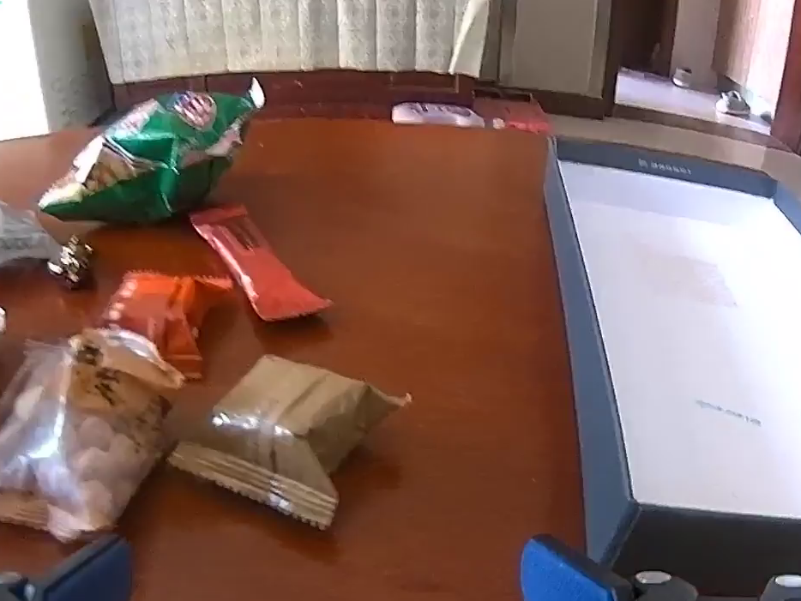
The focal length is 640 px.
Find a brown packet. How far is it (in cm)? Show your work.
Pixel: (282, 430)
Edges: (259, 501), (315, 367)
Size in pixels = sqrt((315 - 259)^2 + (501 - 367)^2) = 145 px
Physical size: about 4.8 cm
Depth = focal length * physical size / size in pixels = 640 * 4.8 / 145 = 21.2 cm
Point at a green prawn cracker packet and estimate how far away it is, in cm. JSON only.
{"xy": [158, 159], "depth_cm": 34.3}
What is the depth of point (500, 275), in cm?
31.8
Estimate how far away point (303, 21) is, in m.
1.676
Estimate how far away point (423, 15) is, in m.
1.608
